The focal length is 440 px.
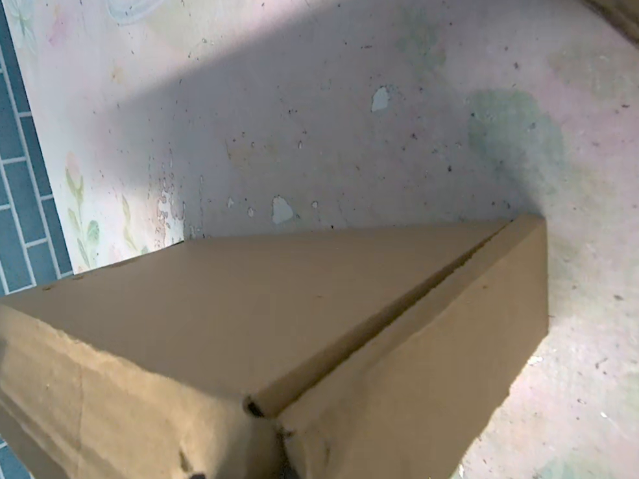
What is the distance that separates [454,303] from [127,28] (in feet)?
1.20

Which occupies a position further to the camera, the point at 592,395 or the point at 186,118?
the point at 186,118

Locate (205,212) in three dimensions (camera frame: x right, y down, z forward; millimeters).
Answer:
(-98, -21, 363)

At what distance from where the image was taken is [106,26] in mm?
388

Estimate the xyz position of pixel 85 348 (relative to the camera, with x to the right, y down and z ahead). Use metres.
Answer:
(-0.078, 0.034, 0.135)

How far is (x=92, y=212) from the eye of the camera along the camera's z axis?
1.724ft

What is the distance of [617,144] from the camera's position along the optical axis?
0.610 feet

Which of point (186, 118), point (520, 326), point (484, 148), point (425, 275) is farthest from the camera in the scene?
point (186, 118)

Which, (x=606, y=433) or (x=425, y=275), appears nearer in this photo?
(x=425, y=275)

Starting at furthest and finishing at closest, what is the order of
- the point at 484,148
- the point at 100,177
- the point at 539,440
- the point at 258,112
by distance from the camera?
the point at 100,177 > the point at 258,112 > the point at 539,440 > the point at 484,148

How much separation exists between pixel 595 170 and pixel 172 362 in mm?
173

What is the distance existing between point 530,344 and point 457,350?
7.2 cm

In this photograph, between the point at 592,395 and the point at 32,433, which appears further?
the point at 592,395

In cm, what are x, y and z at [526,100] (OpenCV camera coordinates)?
(8.1, -5.3, 20.0)

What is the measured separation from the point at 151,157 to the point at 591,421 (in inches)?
14.19

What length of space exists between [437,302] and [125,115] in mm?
376

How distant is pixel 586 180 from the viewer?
19.5 centimetres

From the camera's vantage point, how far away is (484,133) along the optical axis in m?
0.21

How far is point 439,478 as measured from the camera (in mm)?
136

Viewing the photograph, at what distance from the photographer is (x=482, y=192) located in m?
0.22

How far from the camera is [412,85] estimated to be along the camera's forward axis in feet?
0.74

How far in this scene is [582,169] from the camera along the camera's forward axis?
195mm

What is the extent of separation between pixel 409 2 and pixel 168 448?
0.20 meters
